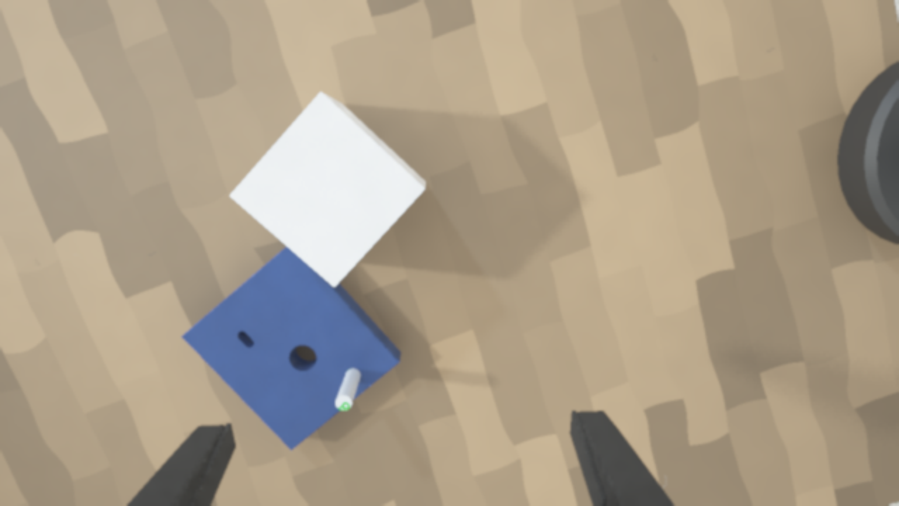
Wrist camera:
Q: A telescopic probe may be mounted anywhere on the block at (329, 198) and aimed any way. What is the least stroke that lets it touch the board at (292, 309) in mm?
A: about 8mm
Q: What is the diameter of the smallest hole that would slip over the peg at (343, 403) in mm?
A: about 6mm
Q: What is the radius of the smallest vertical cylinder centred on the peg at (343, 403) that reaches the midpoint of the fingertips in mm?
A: about 41mm
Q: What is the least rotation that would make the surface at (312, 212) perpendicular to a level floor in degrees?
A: about 90°
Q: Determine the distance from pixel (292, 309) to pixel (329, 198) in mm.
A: about 67mm
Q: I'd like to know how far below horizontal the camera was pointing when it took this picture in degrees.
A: about 80°
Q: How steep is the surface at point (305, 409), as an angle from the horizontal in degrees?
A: about 0°
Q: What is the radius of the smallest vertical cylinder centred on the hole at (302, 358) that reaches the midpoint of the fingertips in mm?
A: about 54mm
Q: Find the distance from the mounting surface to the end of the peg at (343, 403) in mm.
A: about 30mm
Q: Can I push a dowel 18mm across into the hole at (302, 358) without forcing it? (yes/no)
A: no
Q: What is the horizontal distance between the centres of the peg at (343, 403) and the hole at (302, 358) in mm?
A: about 23mm
